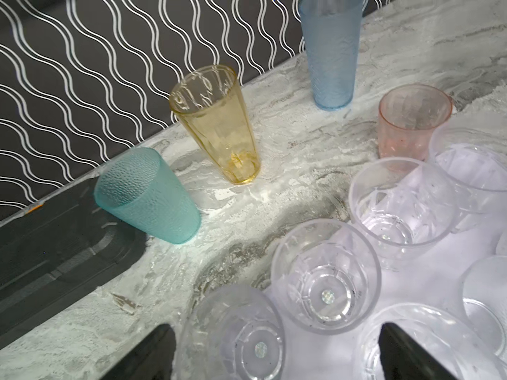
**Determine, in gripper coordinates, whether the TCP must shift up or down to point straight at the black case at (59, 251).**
down

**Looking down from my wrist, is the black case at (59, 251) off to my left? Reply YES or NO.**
YES

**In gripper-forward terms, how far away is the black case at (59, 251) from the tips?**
7 in

